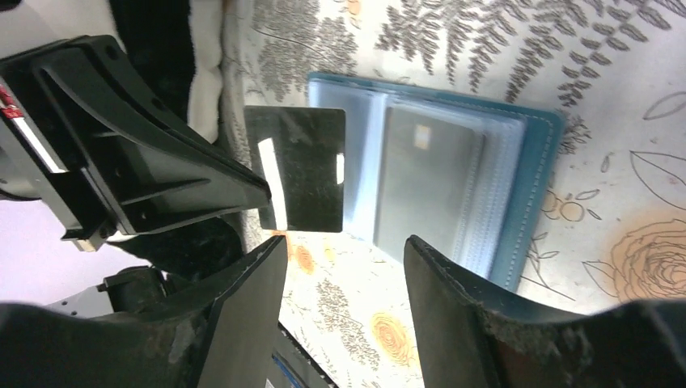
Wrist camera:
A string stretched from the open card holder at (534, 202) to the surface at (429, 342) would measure 79 mm.
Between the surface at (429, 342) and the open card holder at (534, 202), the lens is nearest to the surface at (429, 342).
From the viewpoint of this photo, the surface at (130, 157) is 188 mm away.
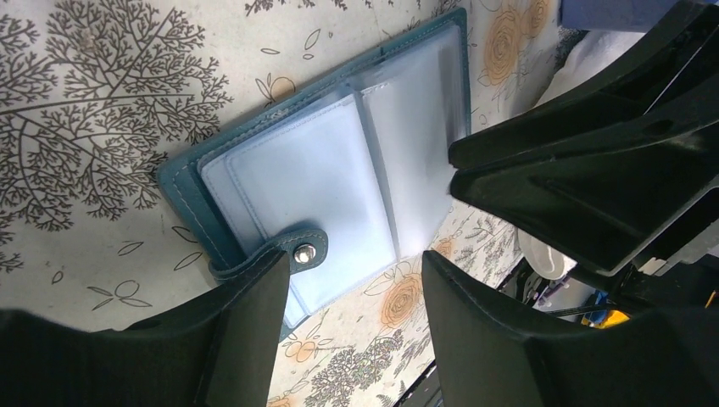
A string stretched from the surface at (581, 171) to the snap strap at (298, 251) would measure 121 mm.
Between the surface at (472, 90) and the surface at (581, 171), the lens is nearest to the surface at (581, 171).
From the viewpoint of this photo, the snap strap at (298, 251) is 152 mm away.
